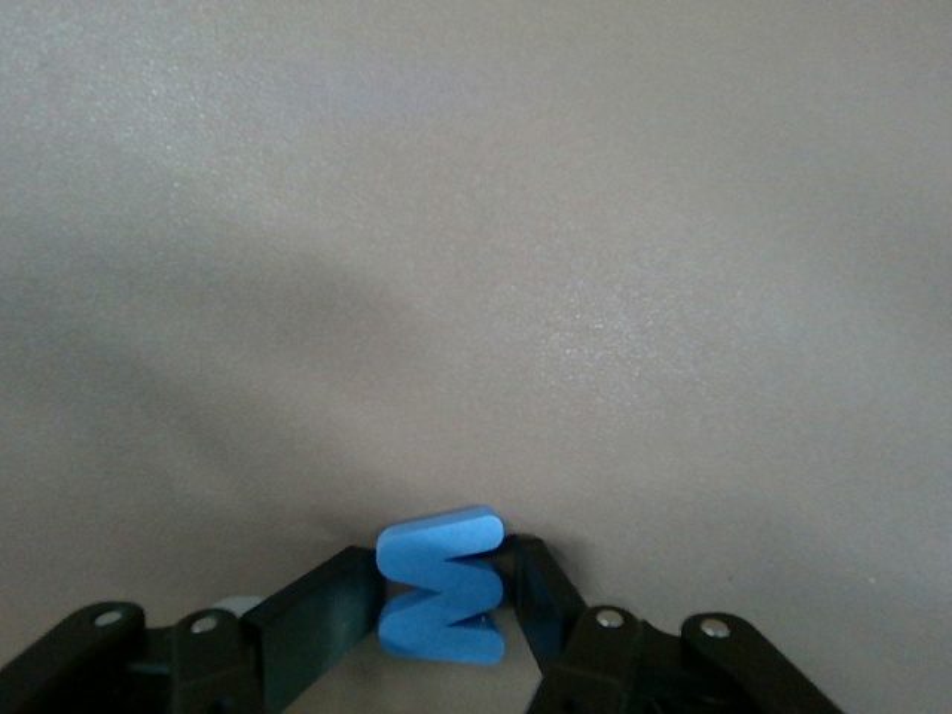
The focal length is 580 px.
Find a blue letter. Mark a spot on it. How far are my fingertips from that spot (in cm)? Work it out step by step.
Where the fingertips would meet: at (444, 581), depth ≈ 16.4 cm
Blue letter: at (438, 621), depth ≈ 13.8 cm
Ahead = object depth − fingertip depth = 13.8 − 16.4 = -2.6 cm
Right of the fingertips ≈ 0.0 cm
Down from the fingertips ≈ 0.0 cm
Straight-line distance = √(ahead² + right² + down²) = √((-2.6)² + 0.0² + 0.0²) = 2.6 cm
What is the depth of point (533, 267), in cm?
14.5
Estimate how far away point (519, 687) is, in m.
0.15
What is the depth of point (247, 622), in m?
0.11
